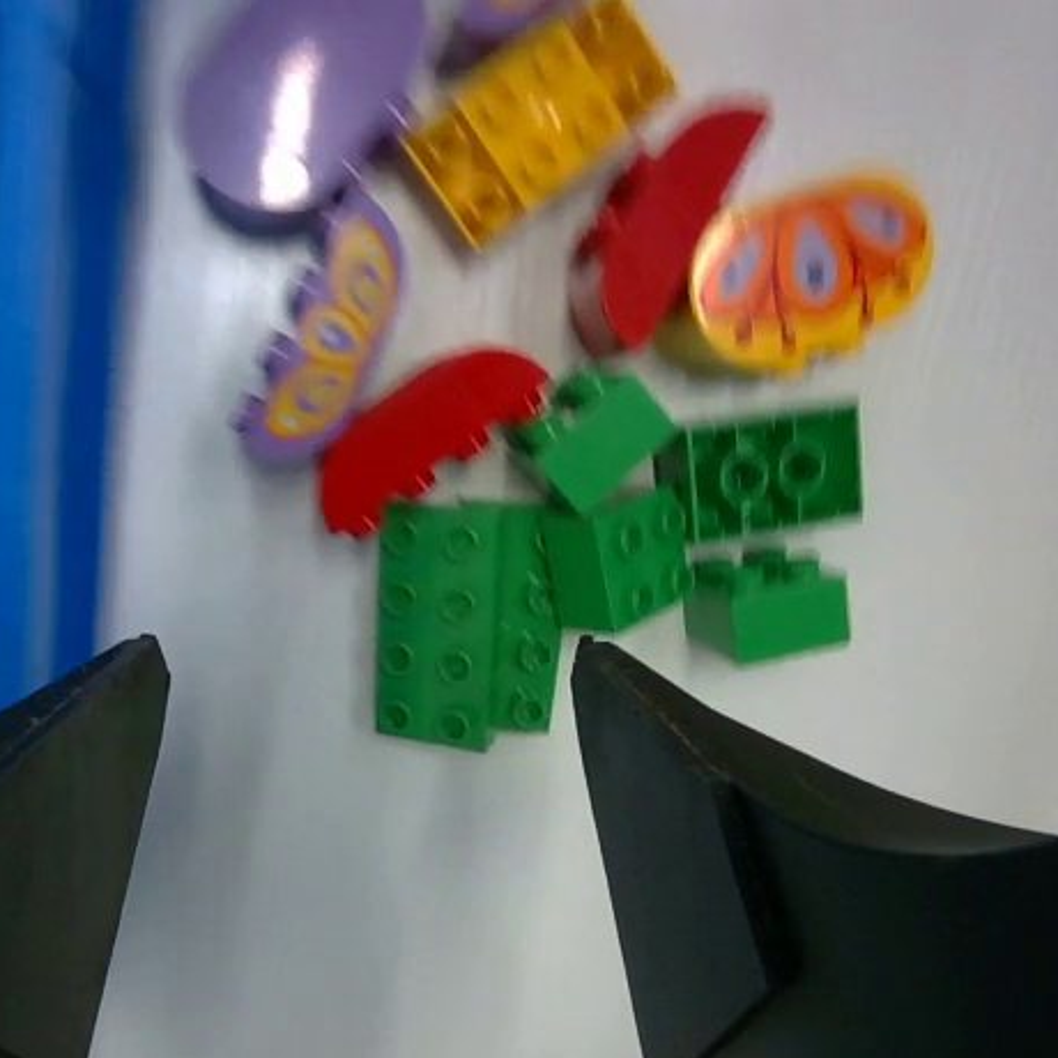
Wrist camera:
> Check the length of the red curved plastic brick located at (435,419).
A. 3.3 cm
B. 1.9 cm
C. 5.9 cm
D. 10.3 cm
C
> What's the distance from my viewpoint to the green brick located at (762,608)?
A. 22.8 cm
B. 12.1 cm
A
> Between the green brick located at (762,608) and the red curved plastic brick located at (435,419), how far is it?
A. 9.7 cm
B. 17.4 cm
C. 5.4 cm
A
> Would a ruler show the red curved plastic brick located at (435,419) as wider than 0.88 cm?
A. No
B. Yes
B
